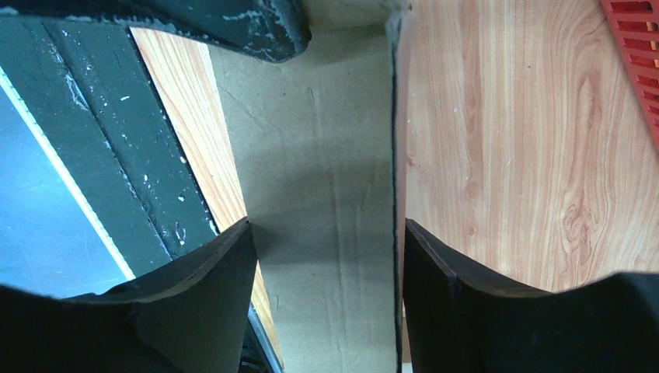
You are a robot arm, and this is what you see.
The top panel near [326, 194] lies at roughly 12 centimeters from the camera.
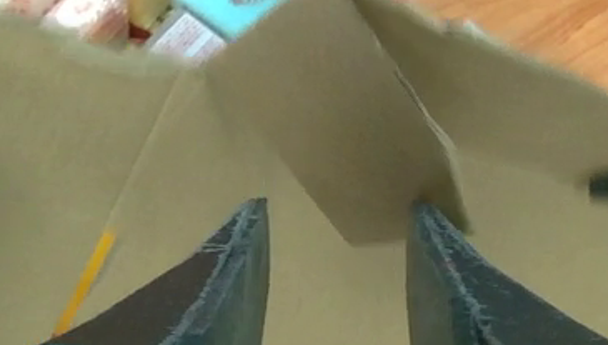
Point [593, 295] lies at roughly 28 centimeters from the camera.
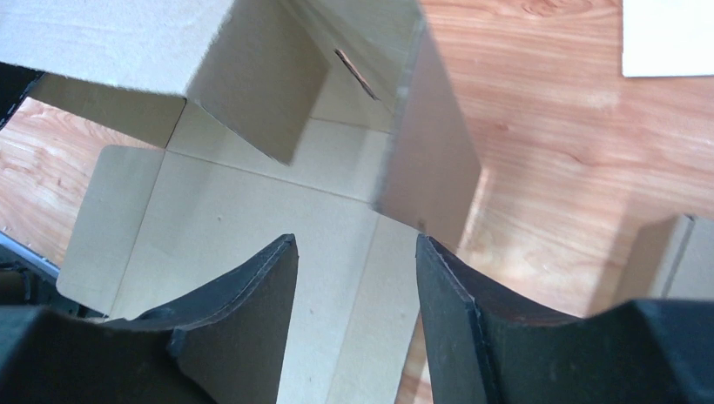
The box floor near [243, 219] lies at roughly 34 centimeters from the camera.
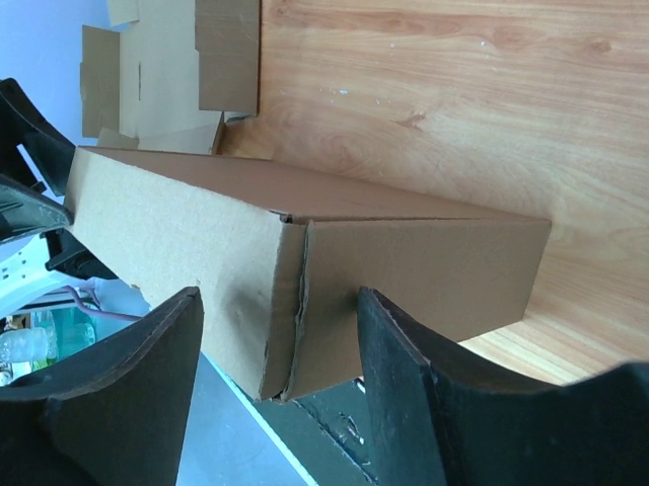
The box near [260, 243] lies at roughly 13 centimeters from the camera.
